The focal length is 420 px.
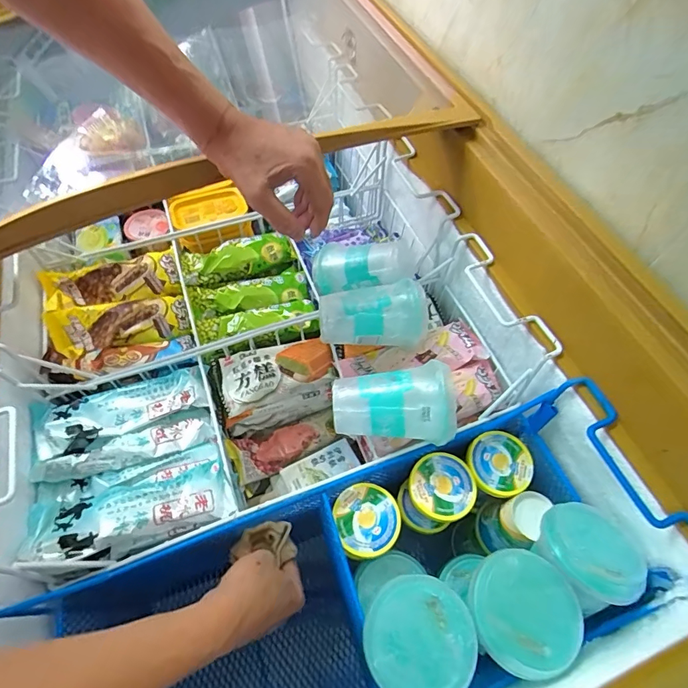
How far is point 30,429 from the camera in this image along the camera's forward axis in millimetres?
458

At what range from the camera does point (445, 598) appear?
360 millimetres

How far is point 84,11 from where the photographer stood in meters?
0.30

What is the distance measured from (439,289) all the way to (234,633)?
47.4 centimetres

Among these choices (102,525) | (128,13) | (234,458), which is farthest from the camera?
(234,458)

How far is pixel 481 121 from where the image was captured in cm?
50.4

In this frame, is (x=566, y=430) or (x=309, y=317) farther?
(x=309, y=317)

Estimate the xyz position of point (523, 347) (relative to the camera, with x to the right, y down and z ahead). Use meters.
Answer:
(0.206, 0.004, 0.485)

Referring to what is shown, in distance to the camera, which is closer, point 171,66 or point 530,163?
point 171,66

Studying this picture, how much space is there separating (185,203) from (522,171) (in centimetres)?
52.3

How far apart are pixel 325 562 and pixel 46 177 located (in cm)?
78.2

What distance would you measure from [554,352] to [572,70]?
0.31 metres

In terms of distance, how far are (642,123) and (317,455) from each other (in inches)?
19.61

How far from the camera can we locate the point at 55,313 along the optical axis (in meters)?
0.56

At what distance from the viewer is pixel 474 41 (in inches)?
22.15

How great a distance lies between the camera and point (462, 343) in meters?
0.55

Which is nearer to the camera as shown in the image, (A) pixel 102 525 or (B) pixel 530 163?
(A) pixel 102 525

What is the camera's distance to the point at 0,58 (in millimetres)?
719

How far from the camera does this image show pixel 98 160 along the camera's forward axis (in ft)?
2.43

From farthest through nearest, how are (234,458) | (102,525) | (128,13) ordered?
(234,458)
(102,525)
(128,13)

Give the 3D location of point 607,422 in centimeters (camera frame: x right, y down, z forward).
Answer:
(25.1, 7.4, 40.3)

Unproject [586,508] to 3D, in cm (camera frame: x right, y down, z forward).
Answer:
(24.1, 16.4, 42.1)

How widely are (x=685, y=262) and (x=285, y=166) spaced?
1.282 feet
